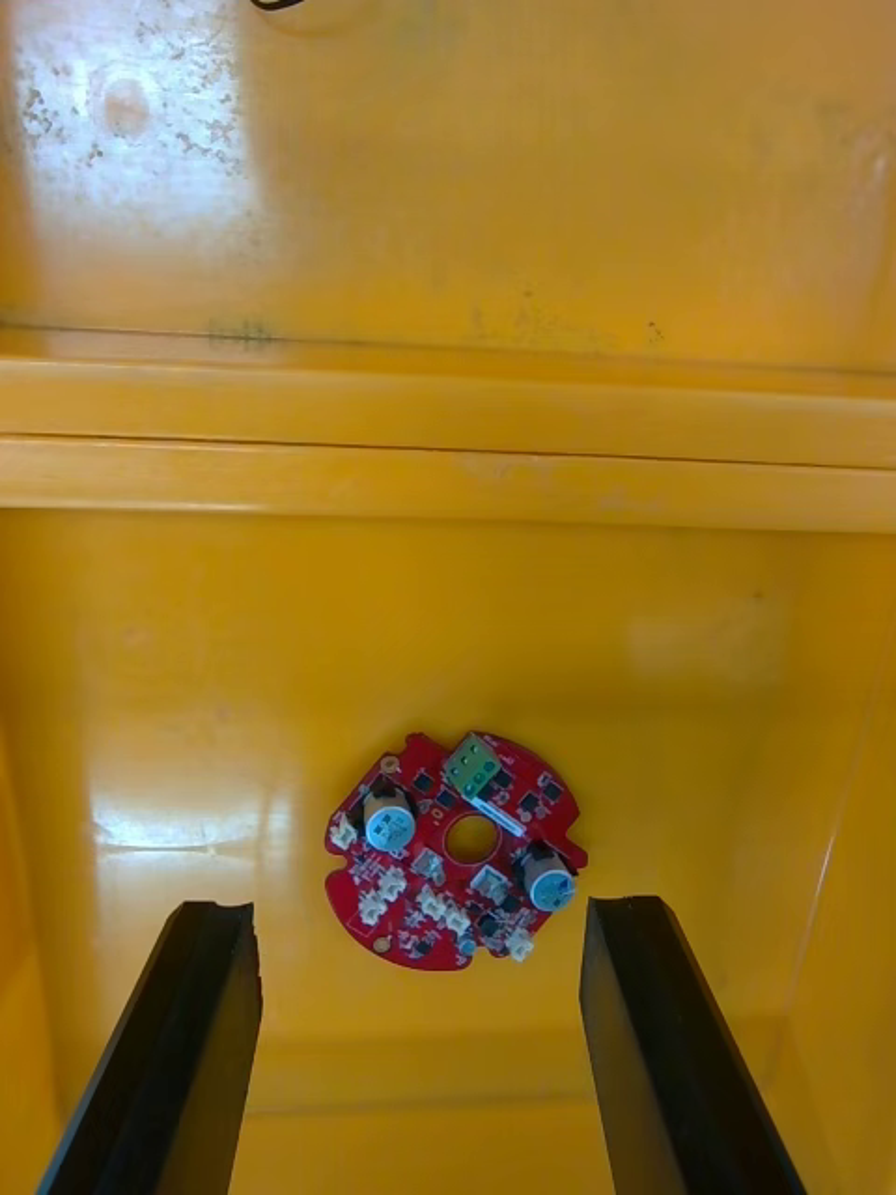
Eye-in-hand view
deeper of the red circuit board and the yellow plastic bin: red circuit board
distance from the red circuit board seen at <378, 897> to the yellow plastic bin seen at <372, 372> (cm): 18
